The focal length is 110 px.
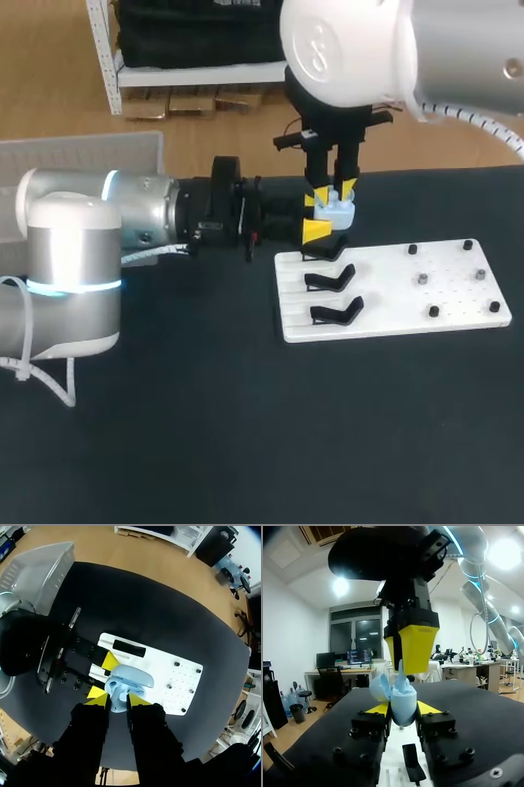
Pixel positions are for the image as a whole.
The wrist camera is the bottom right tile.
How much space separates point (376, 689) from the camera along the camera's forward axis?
0.380 ft

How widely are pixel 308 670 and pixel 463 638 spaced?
3.917 metres

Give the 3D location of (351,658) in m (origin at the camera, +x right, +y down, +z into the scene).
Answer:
(-0.894, 0.026, 2.313)

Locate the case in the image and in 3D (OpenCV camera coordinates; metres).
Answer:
[403, 701], at (0.010, 0.046, 0.110)

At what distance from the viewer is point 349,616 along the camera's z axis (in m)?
2.939

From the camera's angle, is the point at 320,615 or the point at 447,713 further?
the point at 320,615

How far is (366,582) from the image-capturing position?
6.379 ft

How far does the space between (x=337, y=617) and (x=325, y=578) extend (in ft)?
5.037

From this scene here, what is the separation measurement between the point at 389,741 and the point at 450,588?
2.940 m

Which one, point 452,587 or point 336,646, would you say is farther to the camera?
point 336,646

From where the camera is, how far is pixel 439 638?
8.772ft

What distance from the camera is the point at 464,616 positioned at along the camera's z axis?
2.684 metres

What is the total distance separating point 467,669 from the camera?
4.596ft

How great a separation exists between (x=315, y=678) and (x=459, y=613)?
412.5cm

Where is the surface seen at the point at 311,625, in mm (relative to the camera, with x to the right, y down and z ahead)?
(-2063, -768, 2252)

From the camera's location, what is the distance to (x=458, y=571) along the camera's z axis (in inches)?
56.91

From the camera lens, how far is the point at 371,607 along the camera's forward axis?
2.938m

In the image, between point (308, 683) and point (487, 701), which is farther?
point (308, 683)
